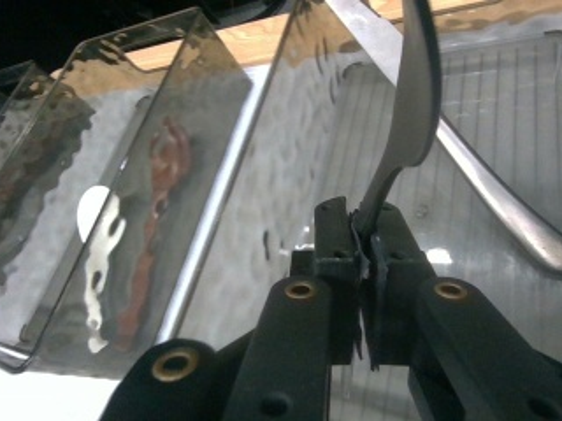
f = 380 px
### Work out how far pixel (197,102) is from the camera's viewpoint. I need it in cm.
28.8 centimetres

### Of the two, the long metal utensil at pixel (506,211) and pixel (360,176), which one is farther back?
Pixel (360,176)

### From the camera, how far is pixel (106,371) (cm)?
23.3 centimetres

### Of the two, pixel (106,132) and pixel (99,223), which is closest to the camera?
Pixel (99,223)

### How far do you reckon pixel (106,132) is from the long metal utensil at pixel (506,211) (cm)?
36.4 centimetres

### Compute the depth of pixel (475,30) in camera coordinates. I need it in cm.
23.8 centimetres

